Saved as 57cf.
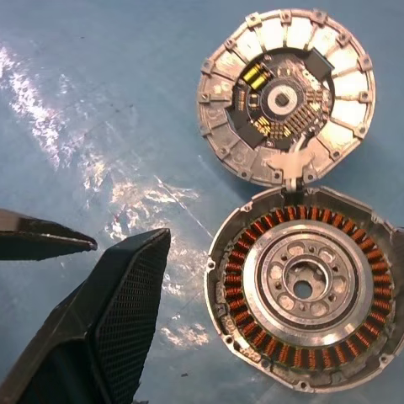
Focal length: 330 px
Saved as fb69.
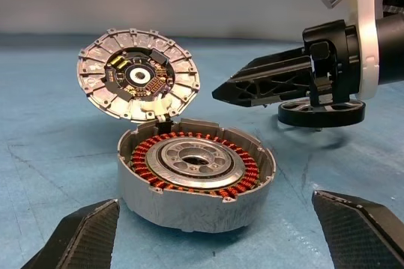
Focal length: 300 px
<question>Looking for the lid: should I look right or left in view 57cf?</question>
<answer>Right.</answer>
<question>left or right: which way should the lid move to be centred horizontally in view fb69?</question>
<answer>Right.</answer>
